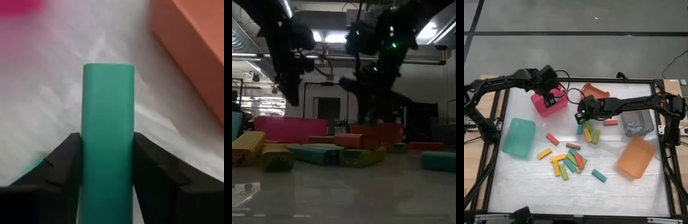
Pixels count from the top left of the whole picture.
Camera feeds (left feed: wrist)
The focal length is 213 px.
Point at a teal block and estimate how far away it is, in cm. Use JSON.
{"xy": [107, 132], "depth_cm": 9.2}
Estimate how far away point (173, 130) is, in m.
0.161
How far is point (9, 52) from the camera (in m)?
0.186
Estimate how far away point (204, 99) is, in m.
0.156
